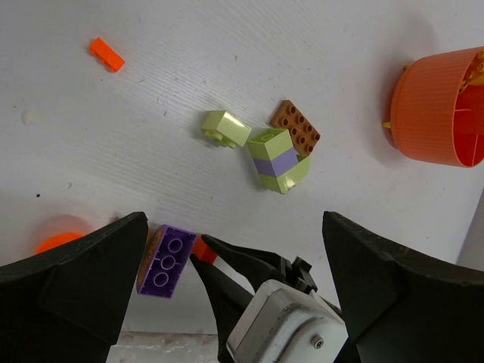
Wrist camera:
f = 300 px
In a photo editor, should I drag the small pale yellow-green plastic brick near column 221, row 126 left or right to bring it horizontally closer to the small orange lego near column 108, row 57?
Options: right | left
left
To crop this photo so the small pale yellow-green plastic brick near column 221, row 126 is cut out but the small orange lego near column 108, row 57 stays in, which side should be trimmed: right or left?
Options: left | right
right
If I poke the purple brick near column 169, row 249 on its left side, will it slide toward the centre of the photo?
Options: no | yes
yes
Pushing the purple brick near column 169, row 249 from its left side in the image, would it travel toward the middle or the edge of the photo?
Options: the middle | the edge
the middle
